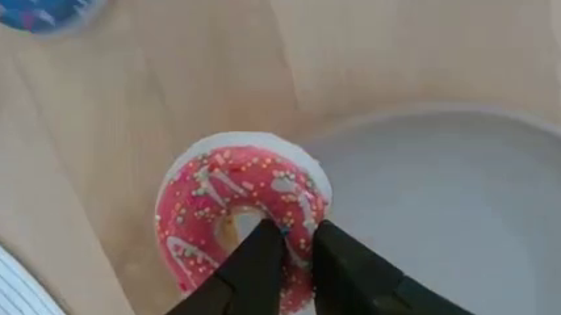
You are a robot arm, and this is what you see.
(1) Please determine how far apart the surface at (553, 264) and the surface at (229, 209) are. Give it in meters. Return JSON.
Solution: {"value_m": 0.158}
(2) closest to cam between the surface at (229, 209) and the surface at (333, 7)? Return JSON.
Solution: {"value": "surface at (229, 209)"}
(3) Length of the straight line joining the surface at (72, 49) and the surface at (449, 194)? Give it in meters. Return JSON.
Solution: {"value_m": 0.156}
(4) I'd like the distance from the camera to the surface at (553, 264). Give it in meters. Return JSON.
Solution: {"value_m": 0.187}
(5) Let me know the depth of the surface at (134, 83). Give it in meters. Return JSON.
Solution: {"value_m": 0.156}
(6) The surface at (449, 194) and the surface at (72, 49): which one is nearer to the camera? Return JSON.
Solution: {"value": "surface at (72, 49)"}
